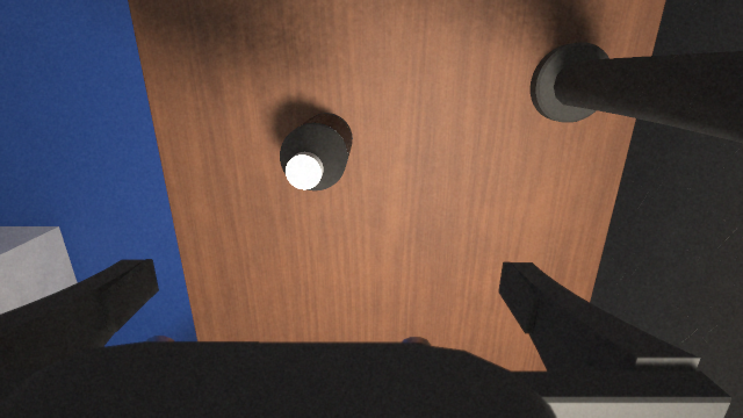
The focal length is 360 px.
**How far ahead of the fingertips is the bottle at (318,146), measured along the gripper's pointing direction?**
That'd be 23 cm.

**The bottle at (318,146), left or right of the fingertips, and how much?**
3 cm left to line up with the bottle at (318,146).

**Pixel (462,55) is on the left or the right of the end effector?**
Easy: right.

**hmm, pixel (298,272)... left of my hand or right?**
left

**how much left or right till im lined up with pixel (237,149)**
Best guess: 16 cm left.

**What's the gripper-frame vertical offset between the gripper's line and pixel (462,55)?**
That's 9 cm up, gripper frame.

